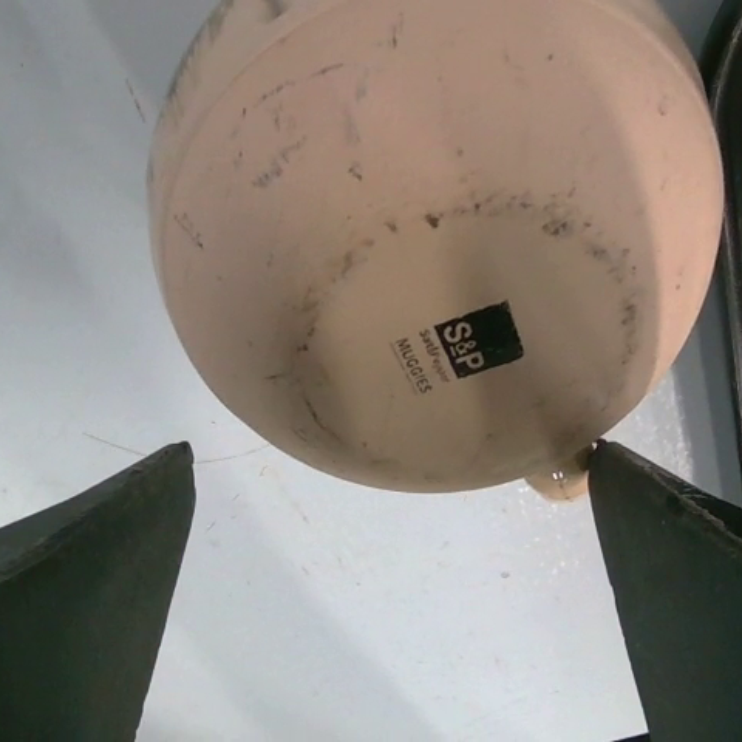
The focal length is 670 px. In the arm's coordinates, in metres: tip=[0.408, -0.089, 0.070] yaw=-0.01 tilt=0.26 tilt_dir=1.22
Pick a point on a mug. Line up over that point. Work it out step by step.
Mug: at (436, 161)
Where the gripper would land: (376, 322)
Offset right in the picture ~ 0.005 m
Offset up in the picture ~ 0.073 m
Picture right, in the arm's axes = (cos(yaw), sin(yaw)) = (cos(-0.01), sin(-0.01)) = (1.000, -0.010)
Picture up, in the arm's axes = (-sin(yaw), cos(yaw)) = (0.010, 1.000)
Move = offset right * picture right + offset up * picture up = 0.005 * (1.000, -0.010) + 0.073 * (0.010, 1.000) = (0.006, 0.073) m
New position = tip + move = (0.408, -0.089) + (0.006, 0.073) = (0.414, -0.016) m
Distance to move = sqrt(0.006**2 + 0.073**2) = 0.073 m
Lined up before moving (within 0.02 m)? 0.073 >= 0.02, so no
